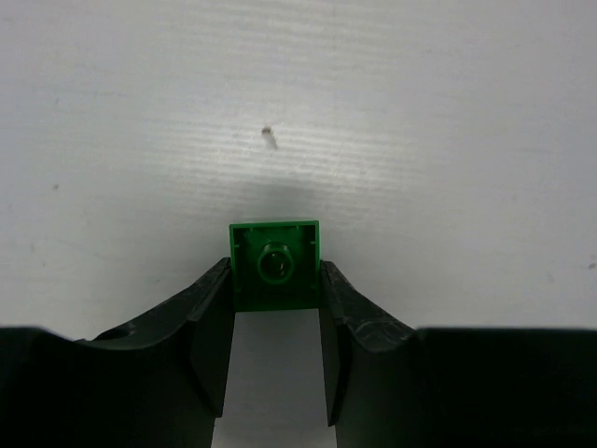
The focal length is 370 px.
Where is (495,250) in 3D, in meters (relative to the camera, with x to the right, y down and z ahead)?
(0.087, 0.010, 0.154)

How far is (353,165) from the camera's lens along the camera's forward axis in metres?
0.150

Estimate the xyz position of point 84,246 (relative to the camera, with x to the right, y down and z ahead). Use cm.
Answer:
(-8.5, 0.8, 14.9)

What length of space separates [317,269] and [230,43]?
9.5 centimetres

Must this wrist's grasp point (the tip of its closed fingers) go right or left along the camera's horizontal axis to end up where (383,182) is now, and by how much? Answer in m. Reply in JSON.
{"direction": "right", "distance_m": 0.043}

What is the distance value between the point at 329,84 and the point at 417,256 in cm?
7.9

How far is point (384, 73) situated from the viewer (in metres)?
0.147

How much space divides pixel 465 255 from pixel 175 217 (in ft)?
0.400

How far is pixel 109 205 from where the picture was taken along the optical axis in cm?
14.8

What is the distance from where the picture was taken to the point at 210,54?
145 millimetres

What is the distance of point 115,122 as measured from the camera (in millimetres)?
146

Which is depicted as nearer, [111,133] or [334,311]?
[334,311]

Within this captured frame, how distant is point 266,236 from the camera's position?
134 millimetres

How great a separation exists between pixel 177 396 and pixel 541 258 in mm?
156

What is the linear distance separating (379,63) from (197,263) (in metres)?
0.110

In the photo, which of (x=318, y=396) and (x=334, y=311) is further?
(x=318, y=396)

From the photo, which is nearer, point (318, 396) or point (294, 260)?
point (294, 260)

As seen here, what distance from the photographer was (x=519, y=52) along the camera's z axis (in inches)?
5.82

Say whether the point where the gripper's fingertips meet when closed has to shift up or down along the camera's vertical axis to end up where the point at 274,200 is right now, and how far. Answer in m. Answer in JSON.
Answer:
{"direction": "up", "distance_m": 0.028}

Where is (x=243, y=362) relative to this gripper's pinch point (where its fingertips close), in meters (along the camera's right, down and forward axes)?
(-0.015, 0.041, 0.006)

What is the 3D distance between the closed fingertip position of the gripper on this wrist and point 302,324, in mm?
27

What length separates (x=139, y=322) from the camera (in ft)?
0.275

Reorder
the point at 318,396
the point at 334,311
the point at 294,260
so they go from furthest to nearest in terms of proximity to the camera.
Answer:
the point at 318,396, the point at 294,260, the point at 334,311

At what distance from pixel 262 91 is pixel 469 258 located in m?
0.110

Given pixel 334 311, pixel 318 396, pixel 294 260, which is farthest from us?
pixel 318 396

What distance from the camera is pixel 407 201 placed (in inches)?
5.97

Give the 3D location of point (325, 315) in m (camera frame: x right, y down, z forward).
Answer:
(0.011, 0.028, 0.115)
